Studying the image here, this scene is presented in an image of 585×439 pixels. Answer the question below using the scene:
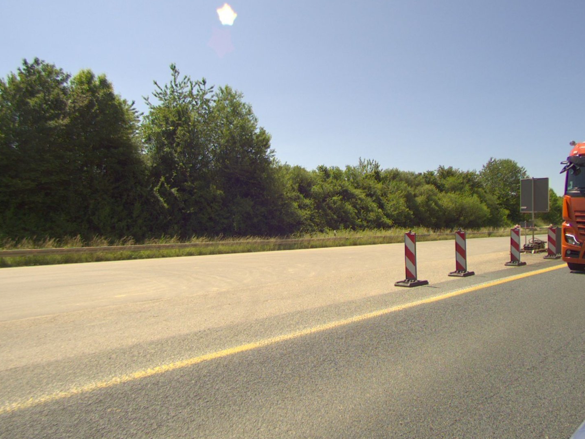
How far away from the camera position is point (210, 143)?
35.5m

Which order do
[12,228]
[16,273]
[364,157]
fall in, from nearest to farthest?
1. [16,273]
2. [12,228]
3. [364,157]

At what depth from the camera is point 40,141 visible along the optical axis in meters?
25.3

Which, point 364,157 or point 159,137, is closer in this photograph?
point 159,137

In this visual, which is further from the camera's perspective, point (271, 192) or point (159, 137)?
point (271, 192)

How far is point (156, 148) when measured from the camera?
3271cm

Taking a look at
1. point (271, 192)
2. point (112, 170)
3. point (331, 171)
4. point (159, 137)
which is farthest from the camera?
point (331, 171)

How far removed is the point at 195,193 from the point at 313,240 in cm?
1014

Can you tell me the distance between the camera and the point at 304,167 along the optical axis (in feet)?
143

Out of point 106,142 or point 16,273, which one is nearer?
point 16,273

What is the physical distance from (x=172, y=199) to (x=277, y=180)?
9056mm

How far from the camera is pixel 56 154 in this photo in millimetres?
25611

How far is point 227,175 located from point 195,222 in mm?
6039

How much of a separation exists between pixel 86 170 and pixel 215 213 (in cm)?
980

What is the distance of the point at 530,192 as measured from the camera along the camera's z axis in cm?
2046

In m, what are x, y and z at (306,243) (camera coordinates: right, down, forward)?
(1.09, 1.83, 32.18)

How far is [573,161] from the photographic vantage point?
11.9 m

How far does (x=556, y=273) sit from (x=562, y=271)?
27.7 inches

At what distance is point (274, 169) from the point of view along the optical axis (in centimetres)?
4238

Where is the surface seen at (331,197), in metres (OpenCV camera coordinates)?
(4.18, -2.27, 44.15)

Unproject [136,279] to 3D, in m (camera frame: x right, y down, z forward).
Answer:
(-4.67, 1.74, 11.98)

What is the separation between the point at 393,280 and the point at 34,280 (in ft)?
36.1

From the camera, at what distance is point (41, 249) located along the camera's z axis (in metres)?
19.8
